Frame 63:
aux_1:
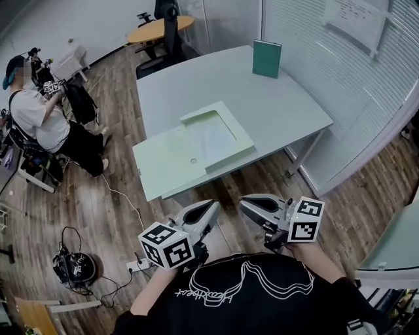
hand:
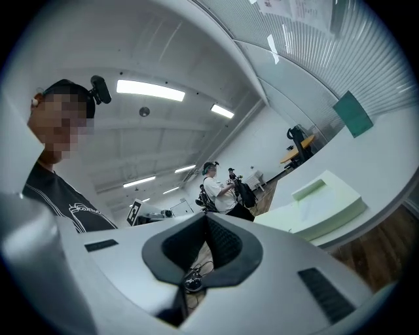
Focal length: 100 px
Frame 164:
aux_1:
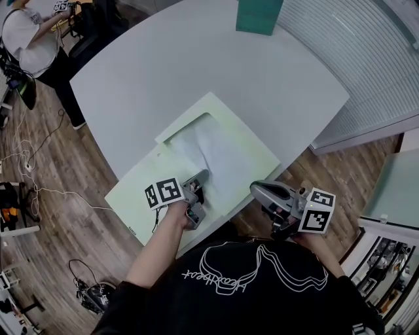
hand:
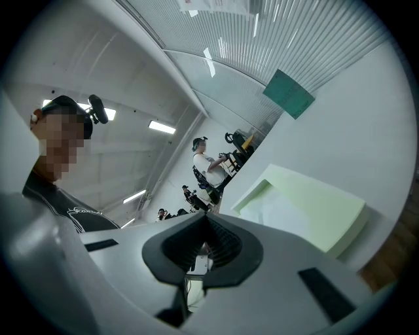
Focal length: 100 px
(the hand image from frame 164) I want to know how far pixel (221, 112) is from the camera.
241 centimeters
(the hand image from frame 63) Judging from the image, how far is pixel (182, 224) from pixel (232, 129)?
481 centimeters
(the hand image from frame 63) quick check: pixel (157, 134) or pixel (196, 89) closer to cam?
pixel (196, 89)
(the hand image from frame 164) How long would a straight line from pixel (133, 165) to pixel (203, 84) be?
410 centimeters
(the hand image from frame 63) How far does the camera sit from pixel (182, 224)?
8 centimeters
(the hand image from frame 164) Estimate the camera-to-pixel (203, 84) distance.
143 centimeters
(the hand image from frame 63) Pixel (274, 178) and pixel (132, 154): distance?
609 centimeters
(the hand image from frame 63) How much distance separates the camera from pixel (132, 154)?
330 centimeters
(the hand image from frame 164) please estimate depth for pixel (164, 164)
461 centimeters
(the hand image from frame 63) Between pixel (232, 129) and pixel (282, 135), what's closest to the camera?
pixel (282, 135)
